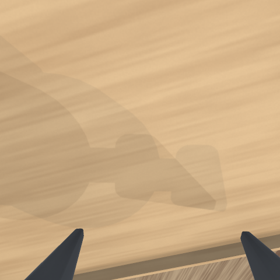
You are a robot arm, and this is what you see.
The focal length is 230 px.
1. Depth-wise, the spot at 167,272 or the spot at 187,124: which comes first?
spot at 187,124
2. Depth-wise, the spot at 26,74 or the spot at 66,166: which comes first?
spot at 26,74
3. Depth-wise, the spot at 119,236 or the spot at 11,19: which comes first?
spot at 11,19
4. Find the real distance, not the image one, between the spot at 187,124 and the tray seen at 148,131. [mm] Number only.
19
